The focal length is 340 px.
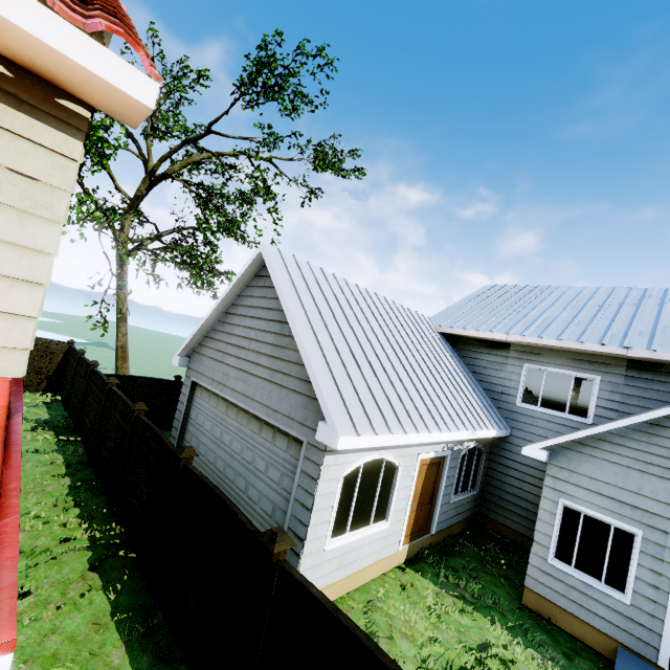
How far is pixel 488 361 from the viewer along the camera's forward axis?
11.8m

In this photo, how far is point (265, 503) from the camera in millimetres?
6527

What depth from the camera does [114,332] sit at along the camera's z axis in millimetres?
53125

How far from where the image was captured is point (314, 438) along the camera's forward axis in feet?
18.9

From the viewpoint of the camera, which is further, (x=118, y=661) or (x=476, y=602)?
(x=476, y=602)

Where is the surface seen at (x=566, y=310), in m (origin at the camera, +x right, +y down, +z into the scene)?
(8.28, -0.88, 11.97)

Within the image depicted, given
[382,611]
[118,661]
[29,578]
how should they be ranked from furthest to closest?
[382,611] → [29,578] → [118,661]

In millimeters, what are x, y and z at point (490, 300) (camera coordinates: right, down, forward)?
(6707, -1468, 14453)

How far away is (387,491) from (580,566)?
165 inches

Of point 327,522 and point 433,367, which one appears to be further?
point 433,367

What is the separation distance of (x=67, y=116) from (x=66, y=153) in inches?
10.6

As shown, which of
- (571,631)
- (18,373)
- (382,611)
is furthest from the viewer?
(571,631)

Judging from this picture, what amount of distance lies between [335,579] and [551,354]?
29.3 ft

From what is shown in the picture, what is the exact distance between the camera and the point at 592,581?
6715mm

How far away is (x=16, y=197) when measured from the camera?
2.40 m

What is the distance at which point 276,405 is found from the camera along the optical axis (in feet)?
21.8

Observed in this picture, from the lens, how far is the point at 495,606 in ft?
23.7

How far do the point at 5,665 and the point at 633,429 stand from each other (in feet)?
29.8

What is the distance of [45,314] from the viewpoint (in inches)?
2249

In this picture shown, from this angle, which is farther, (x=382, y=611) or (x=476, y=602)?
(x=476, y=602)

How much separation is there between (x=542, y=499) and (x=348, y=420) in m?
5.42

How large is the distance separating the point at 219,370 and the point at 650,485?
9.43 metres

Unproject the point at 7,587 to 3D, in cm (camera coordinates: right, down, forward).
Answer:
(-119, 92, 122)
